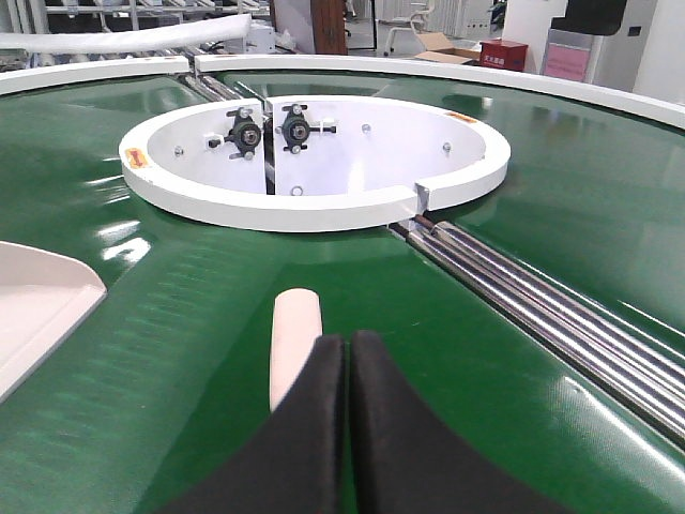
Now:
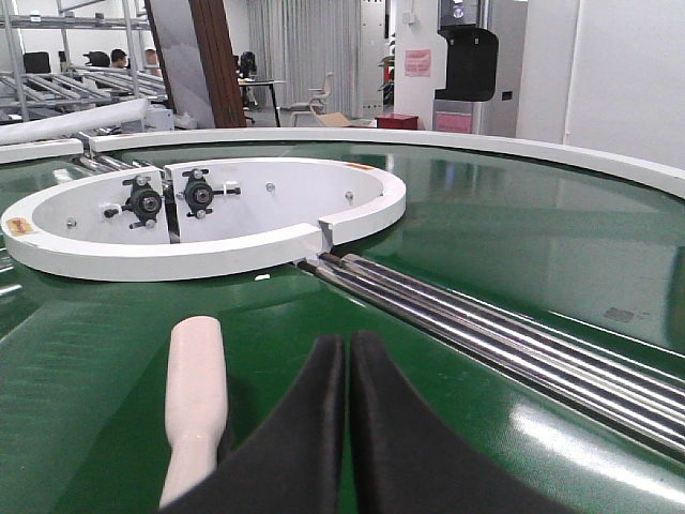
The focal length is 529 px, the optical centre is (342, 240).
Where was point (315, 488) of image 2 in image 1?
on the gripper
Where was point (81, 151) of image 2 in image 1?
[187, 69]
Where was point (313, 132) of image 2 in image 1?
[414, 66]
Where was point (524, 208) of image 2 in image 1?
[638, 185]
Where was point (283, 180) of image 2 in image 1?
[379, 122]
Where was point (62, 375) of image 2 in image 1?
[175, 318]
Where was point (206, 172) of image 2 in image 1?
[304, 108]
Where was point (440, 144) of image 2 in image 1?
[551, 91]
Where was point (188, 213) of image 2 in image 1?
[284, 147]
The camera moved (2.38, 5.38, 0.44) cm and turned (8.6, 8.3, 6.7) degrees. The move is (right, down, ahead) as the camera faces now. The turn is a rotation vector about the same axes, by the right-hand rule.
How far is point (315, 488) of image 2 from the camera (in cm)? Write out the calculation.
Match in image 1: it moves with the camera, so can't triangulate
Depth by eye ≈ 6.2 cm
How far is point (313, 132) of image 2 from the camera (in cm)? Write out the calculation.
Match in image 1: (414, 66)
Lens distortion: small
Corrected for the turn = (414, 66) rotated by (-8.6, -8.3, -6.7) degrees = (320, 149)
Parallax in y = 149 − 132 = 17 px
Pixels from centre = 149 − 240 = -91 px
Depth = (focal length × move down − pixels from centre × move ahead) ÷ parallax = (529 × 5.38 − (-91) × 0.44) ÷ 17 = (2846.02 − (-40.04)) ÷ 17 = 2886.06 ÷ 17 = 169.8 cm
